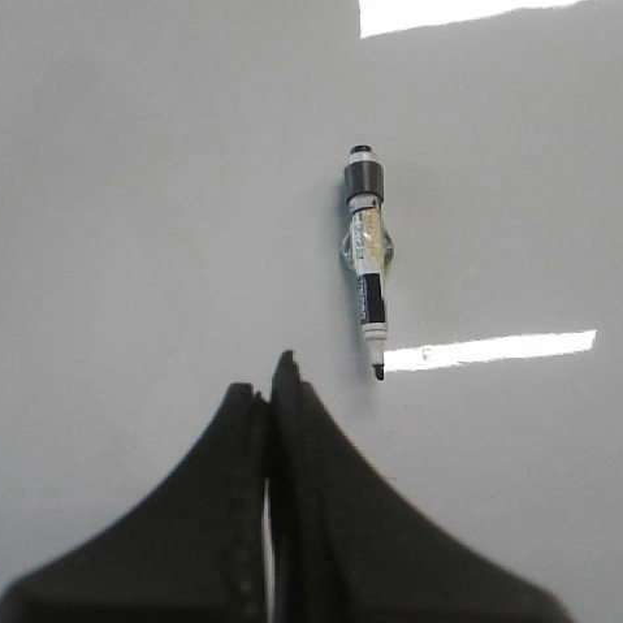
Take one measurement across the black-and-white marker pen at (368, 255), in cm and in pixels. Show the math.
Physical size ~ 12.0 cm
Endpoints: (368, 146), (368, 353)
Apparent size = 353 - 146 = 207 px
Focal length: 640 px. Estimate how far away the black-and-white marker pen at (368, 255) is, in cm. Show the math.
Distance from the camera = focal length * physical size / apparent size = 640 * 12.0 / 207 = 37.1 cm
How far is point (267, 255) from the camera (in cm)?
38.9
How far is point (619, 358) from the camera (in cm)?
35.6
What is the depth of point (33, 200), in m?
0.411
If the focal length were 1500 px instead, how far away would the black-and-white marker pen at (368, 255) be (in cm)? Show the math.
Distance from the camera = focal length * physical size / apparent size = 1500 * 12.0 / 207 = 87.0 cm
